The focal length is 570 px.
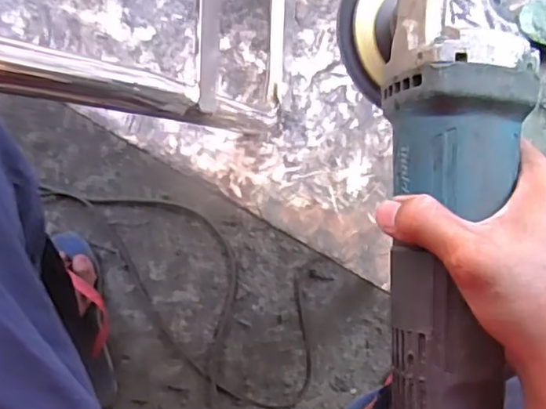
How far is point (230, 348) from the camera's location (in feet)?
2.804

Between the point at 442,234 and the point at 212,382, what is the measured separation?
661mm

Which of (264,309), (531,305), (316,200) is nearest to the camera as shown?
(531,305)

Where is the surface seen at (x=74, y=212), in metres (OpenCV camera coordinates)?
(-0.293, 0.017, 0.908)

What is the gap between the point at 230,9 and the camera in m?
0.527

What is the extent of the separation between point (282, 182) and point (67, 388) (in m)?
0.230

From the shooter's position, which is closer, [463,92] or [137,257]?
[463,92]

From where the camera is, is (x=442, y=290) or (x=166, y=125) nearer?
(x=442, y=290)

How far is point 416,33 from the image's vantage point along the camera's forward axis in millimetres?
278

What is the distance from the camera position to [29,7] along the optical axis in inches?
20.85

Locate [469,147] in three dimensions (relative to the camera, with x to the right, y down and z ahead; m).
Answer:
(0.093, -0.026, 0.265)

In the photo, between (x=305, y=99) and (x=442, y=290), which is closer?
(x=442, y=290)

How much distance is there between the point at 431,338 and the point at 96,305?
2.183ft

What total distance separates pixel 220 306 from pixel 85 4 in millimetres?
474

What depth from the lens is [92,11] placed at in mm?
530

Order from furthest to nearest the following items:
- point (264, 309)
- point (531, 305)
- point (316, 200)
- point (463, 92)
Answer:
point (264, 309) → point (316, 200) → point (463, 92) → point (531, 305)

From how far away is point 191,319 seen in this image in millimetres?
864

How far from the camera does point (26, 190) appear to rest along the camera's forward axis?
1.481 ft

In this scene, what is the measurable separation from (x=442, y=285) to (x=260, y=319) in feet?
2.065

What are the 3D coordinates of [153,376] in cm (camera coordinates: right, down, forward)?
(-17.3, 25.4, 83.7)

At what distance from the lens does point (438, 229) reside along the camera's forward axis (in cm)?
24.5

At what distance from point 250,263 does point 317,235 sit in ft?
1.378

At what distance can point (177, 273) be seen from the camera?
0.884m
